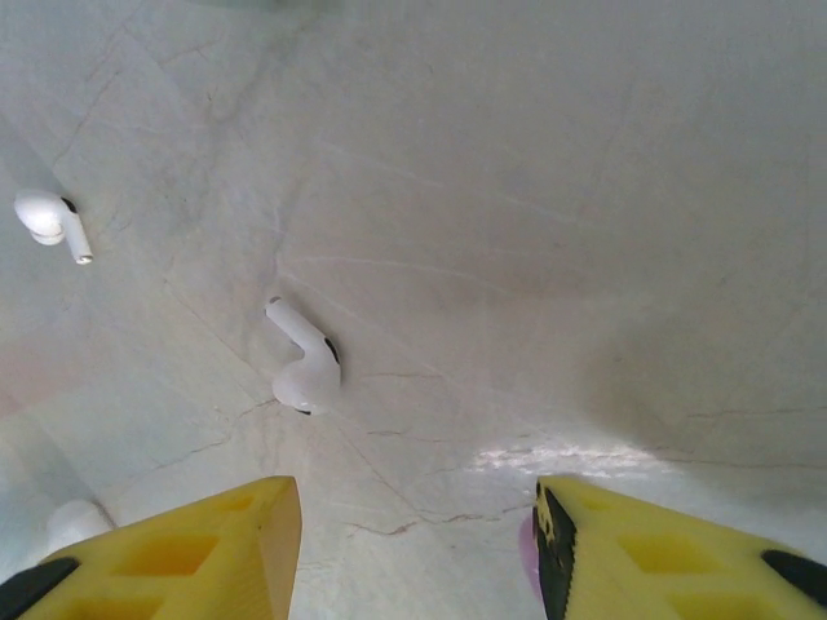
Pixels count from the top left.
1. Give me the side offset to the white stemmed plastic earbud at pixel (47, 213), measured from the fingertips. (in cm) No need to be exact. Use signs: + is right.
-13
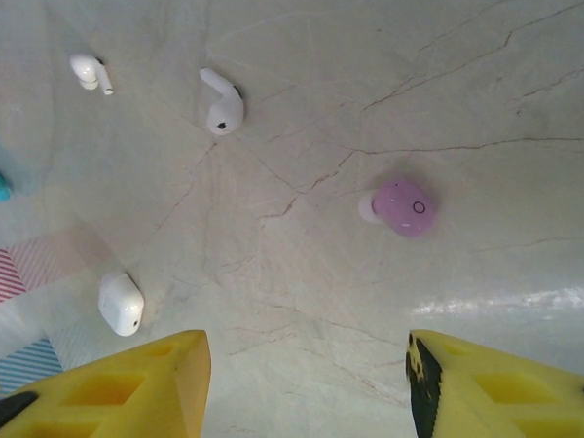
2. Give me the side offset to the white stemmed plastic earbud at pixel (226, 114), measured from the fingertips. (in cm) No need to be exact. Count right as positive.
-3
